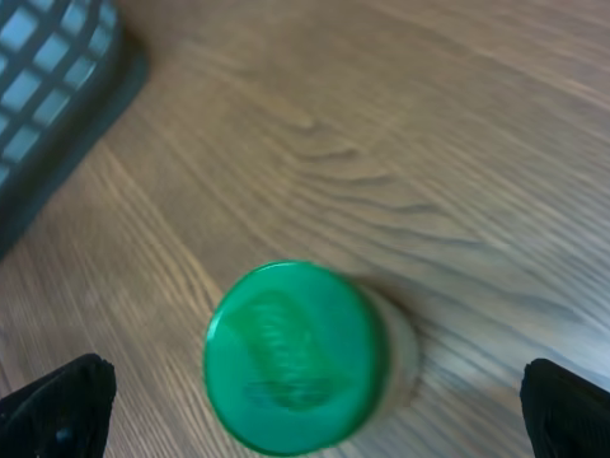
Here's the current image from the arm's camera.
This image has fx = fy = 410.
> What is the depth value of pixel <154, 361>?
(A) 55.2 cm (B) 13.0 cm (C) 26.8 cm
(C)
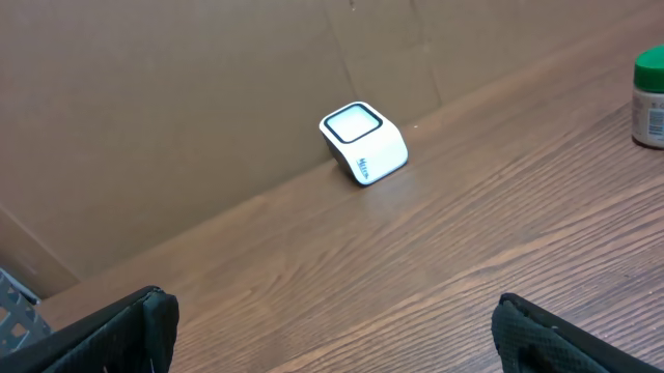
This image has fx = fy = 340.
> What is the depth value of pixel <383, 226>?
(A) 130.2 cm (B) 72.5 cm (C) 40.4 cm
(C)
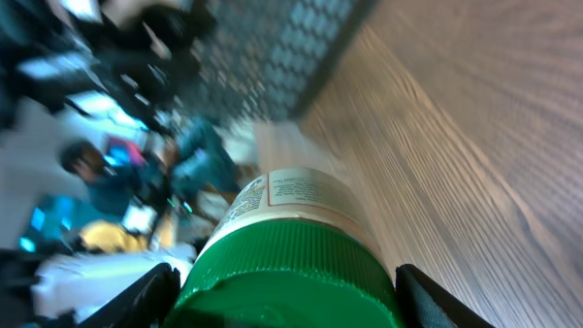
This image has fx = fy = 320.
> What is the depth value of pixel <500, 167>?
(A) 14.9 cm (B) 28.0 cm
(B)
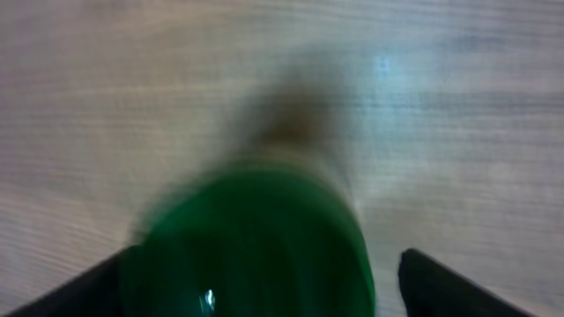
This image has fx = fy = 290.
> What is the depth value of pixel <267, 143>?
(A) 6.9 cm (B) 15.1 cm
(B)
